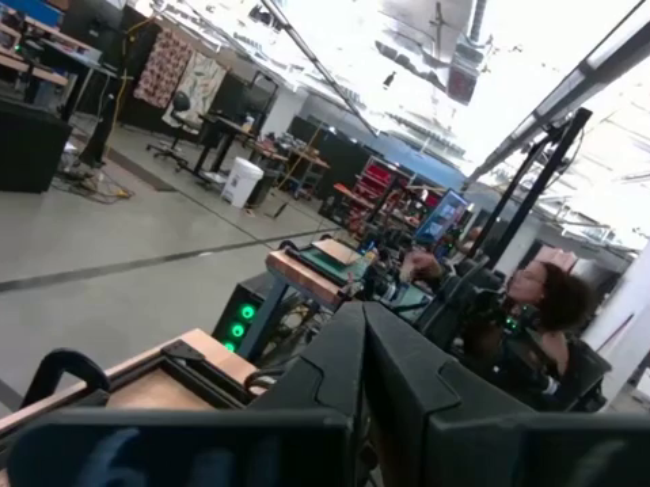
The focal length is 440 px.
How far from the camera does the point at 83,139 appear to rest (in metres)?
4.217

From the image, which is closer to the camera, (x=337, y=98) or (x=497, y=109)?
(x=497, y=109)

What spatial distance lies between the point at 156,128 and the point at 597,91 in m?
5.314

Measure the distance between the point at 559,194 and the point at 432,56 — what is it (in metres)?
2.181

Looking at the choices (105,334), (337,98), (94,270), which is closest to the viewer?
(105,334)

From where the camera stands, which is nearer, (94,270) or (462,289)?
(462,289)

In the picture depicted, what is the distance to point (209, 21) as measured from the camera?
5.579 metres

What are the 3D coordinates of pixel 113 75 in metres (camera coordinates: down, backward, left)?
(-1.420, -3.694, 1.787)

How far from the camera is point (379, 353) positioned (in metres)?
0.083

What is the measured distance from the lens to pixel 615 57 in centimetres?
210.1

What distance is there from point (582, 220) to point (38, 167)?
535.3 cm

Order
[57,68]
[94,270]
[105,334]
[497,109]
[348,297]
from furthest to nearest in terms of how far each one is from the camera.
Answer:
[497,109] → [57,68] → [94,270] → [105,334] → [348,297]

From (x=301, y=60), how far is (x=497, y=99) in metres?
2.392

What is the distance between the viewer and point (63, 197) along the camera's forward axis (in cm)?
329.3

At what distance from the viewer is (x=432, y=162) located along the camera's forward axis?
527.3 cm

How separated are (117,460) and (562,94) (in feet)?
10.747

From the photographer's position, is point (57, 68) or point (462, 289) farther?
point (57, 68)

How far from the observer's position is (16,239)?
2484mm

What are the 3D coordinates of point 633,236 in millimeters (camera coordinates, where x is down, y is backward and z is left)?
(-74, -4755, -3369)

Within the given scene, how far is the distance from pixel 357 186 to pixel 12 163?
11.998 ft

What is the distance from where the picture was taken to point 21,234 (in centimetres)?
254.5

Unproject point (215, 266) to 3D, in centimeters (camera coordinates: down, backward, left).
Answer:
(18.7, -354.4, 88.6)

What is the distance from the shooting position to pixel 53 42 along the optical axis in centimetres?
329.7
